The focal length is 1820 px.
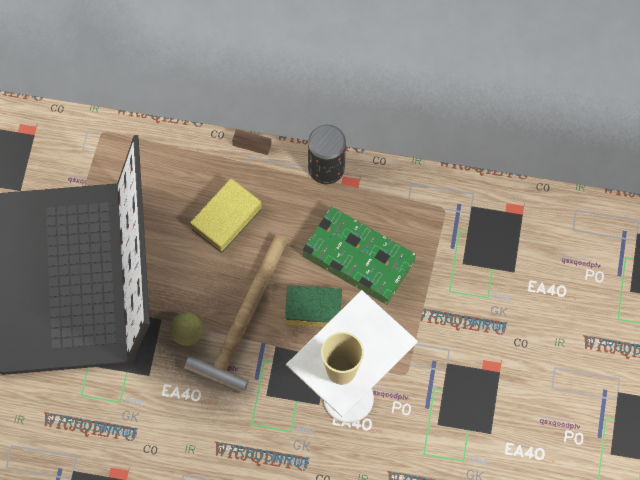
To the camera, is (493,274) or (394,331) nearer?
(394,331)

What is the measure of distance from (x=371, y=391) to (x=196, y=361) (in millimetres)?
304

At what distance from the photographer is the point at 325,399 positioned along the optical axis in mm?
2847

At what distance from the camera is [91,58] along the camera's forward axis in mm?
4141

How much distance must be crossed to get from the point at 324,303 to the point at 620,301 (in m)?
0.520

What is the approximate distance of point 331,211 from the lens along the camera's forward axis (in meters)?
3.207

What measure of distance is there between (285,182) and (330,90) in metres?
0.884

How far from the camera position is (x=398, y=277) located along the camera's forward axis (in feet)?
10.379

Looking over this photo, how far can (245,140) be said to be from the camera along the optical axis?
10.727 feet

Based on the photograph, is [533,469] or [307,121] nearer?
[533,469]

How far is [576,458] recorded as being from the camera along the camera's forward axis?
3.090 m

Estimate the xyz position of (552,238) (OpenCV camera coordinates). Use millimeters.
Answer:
(413, -3, 3232)

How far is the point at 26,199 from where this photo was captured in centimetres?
324.0

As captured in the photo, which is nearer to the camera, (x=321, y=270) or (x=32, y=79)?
(x=321, y=270)

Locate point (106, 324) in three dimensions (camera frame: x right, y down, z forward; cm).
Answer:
(-37.0, 14.7, 315.8)

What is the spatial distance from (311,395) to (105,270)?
0.425 metres

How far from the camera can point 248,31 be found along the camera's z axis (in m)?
4.168
